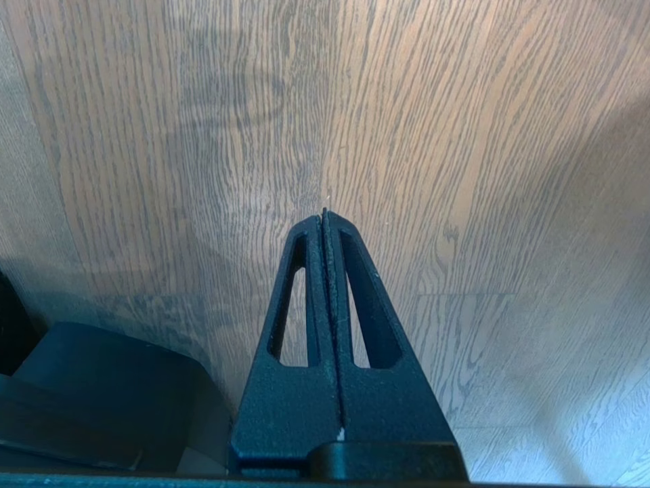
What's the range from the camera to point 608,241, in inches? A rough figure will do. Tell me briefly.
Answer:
In camera coordinates, point 608,241 has a depth of 20 in.
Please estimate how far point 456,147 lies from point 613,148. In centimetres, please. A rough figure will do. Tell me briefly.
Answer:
The straight-line distance between point 456,147 and point 613,148 is 16 cm.
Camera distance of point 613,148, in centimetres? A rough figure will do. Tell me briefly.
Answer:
The depth of point 613,148 is 44 cm.
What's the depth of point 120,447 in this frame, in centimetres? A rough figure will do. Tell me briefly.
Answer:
The camera sees point 120,447 at a depth of 35 cm.
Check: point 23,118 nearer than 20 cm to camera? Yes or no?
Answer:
No
